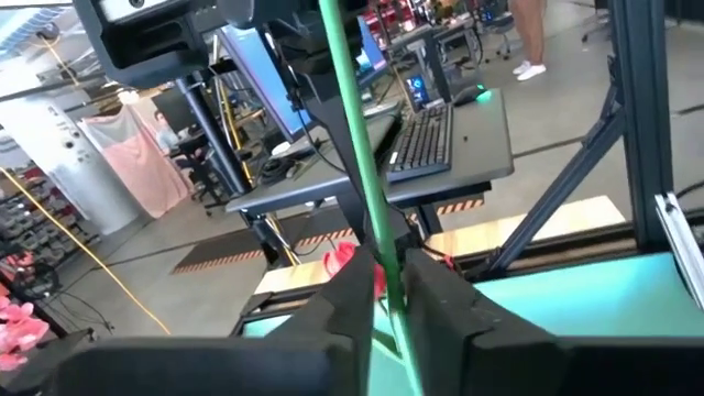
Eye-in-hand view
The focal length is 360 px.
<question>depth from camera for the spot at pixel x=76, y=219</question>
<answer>518.9 centimeters</answer>
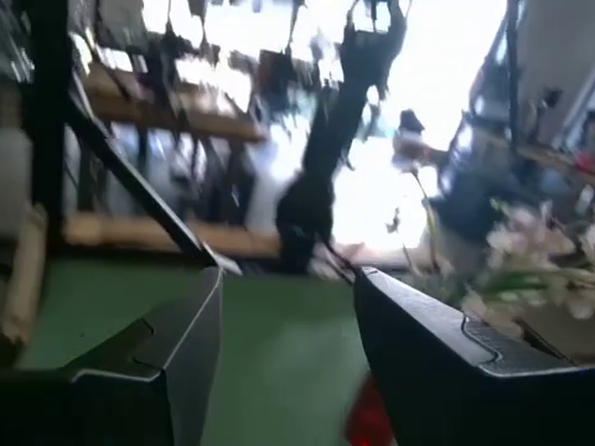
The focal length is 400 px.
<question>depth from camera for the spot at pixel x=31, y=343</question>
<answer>39.7 centimeters</answer>
